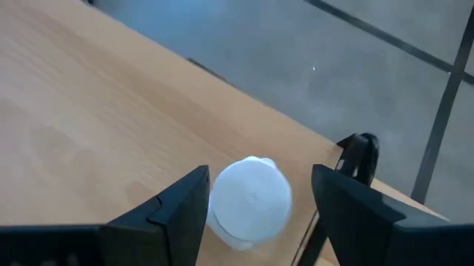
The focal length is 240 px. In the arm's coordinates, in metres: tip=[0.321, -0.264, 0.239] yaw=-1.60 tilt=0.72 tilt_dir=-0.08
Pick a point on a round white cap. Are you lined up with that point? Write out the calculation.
Round white cap: pixel (249, 201)
Going straight down, the gripper lands at: (261, 179)
Gap right in the image: about -0.007 m
Gap up in the image: about -0.011 m
Image right, in the arm's axes = (cos(yaw), sin(yaw)) = (cos(-1.60), sin(-1.60)) = (-0.029, -1.000)
Image up, in the arm's axes = (-sin(yaw), cos(yaw)) = (1.000, -0.029)
Move = gap right * image right + gap up * image up = -0.007 * (-0.029, -1.000) + (-0.011) * (1.000, -0.029) = (-0.011, 0.007) m
Target = tip + move = (0.321, -0.264) + (-0.011, 0.007) = (0.310, -0.257) m
Length of the move = sqrt((-0.011)^2 + 0.007^2) = 0.013 m
Lined up (within 0.02 m)? 0.013 < 0.02, so yes
